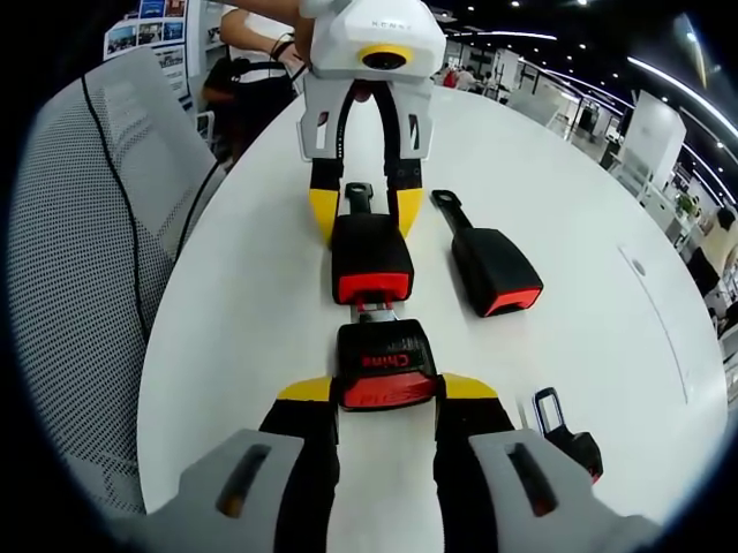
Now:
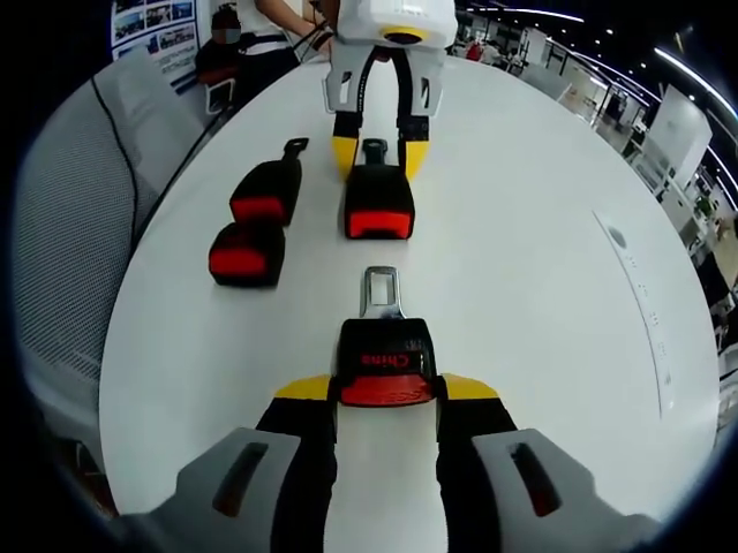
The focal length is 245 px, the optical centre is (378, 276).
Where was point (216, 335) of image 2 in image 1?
[357, 458]
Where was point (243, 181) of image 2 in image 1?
[339, 244]
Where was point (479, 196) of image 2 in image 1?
[548, 253]
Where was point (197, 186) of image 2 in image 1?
[233, 235]
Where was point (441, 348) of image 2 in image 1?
[567, 404]
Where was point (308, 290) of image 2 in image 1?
hidden
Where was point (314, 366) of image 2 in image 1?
hidden
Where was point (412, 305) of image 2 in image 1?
[543, 374]
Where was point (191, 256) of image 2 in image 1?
[265, 346]
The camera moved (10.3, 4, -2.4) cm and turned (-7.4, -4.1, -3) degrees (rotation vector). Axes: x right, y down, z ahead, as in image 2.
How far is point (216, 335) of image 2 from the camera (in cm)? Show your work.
Same point in image 1: (357, 458)
Lens distortion: too large to triangulate
Depth ≈ 13.7 cm
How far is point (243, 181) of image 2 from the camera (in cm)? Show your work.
Same point in image 1: (339, 244)
Lens distortion: too large to triangulate
Depth ≈ 17.5 cm
